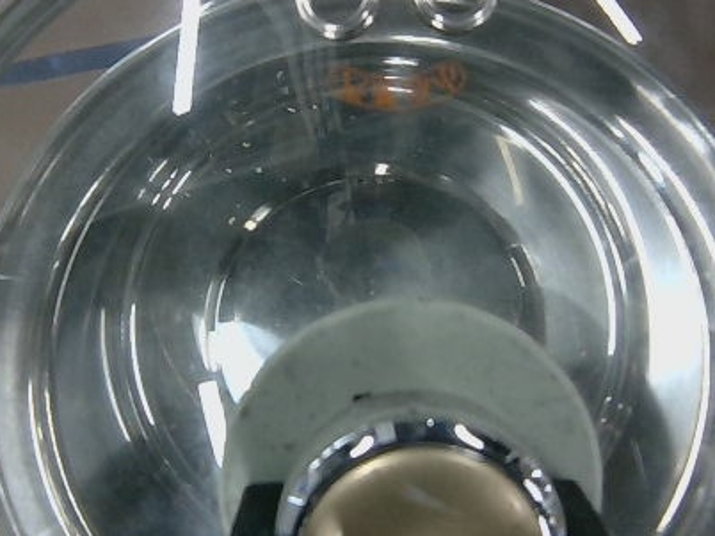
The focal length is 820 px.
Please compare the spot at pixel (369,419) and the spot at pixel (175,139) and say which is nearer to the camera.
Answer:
The spot at pixel (369,419).
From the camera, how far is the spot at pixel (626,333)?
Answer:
26.3 centimeters.
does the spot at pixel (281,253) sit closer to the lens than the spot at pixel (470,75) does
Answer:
No.
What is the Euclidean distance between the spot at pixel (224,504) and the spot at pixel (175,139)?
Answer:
10.9 centimeters.
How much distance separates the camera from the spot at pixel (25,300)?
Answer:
21.7 centimeters.
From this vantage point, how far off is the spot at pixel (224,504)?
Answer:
15.6 centimeters.
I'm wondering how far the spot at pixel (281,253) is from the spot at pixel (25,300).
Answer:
8.3 centimeters.
